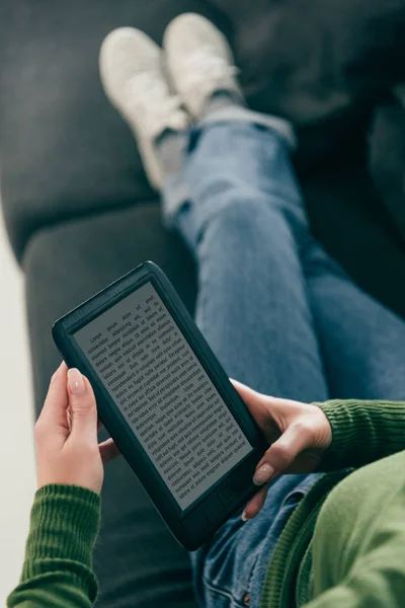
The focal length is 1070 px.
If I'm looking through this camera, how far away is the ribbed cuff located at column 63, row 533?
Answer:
about 73.9 centimeters
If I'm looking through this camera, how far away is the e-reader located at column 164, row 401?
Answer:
about 83.8 centimeters
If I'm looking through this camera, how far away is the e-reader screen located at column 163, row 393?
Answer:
about 84.0 centimeters
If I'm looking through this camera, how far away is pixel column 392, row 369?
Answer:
about 102.9 centimeters
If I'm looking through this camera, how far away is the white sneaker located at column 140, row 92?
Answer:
about 134.7 centimeters
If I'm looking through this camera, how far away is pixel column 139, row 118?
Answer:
about 132.0 centimeters
